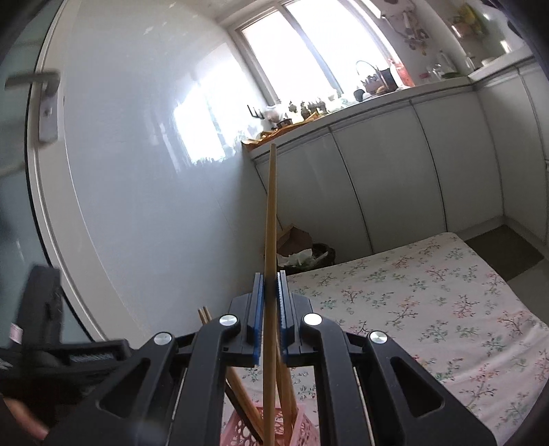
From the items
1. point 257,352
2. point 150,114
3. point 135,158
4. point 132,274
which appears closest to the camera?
point 257,352

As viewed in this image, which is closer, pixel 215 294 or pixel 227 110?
pixel 215 294

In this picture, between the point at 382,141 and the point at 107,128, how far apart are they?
3.145 feet

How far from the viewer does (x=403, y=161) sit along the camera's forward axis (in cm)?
73.3

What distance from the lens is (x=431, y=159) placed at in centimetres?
67.4

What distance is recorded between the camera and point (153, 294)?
41.7cm

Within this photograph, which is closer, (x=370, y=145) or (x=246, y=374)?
(x=246, y=374)

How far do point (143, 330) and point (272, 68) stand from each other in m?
1.890

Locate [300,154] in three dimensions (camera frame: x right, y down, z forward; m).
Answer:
(0.133, -0.324, 0.900)

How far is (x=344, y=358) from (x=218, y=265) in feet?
2.009

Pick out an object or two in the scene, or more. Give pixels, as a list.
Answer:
- basket (302, 432)
- wooden chopstick (270, 220)

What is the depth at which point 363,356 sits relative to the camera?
0.060m

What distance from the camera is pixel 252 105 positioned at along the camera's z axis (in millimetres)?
1215

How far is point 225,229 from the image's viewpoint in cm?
71.0

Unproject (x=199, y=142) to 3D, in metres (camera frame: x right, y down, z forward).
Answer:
(-0.260, -0.310, 0.694)

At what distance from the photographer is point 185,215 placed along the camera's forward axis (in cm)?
56.9

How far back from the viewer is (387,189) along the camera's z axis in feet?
2.631

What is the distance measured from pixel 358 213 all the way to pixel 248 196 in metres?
0.489
